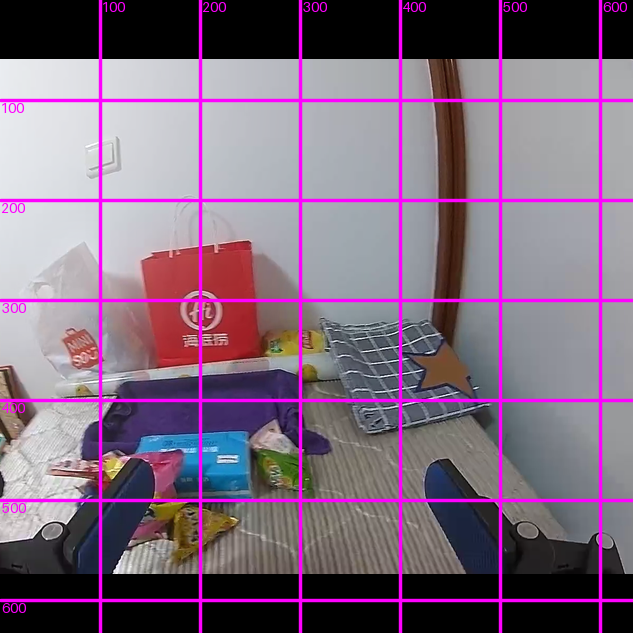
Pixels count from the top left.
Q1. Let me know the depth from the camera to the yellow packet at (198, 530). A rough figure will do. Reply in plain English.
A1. The distance between the lens and the yellow packet at (198, 530) is 27 centimetres.

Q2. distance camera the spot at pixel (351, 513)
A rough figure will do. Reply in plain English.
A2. The spot at pixel (351, 513) sits 34 centimetres from the camera.

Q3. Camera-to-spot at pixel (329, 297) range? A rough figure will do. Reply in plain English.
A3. The spot at pixel (329, 297) sits 79 centimetres from the camera.

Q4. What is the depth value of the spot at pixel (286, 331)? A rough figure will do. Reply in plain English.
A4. Seen from the camera, the spot at pixel (286, 331) lies at a depth of 78 centimetres.

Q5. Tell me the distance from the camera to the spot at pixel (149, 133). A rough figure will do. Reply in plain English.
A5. The camera depth at the spot at pixel (149, 133) is 58 centimetres.

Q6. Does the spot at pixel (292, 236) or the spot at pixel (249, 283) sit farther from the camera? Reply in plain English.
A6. Comparing how far the spot at pixel (292, 236) and the spot at pixel (249, 283) are from the camera, the farther is the spot at pixel (292, 236).

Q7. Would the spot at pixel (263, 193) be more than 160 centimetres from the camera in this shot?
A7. no

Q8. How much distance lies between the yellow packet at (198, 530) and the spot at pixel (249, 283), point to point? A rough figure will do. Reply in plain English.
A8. The real-world distance between the yellow packet at (198, 530) and the spot at pixel (249, 283) is approximately 45 centimetres.

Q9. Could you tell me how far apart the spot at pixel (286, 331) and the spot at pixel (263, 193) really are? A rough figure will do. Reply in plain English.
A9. The distance separating the spot at pixel (286, 331) and the spot at pixel (263, 193) is roughly 33 centimetres.

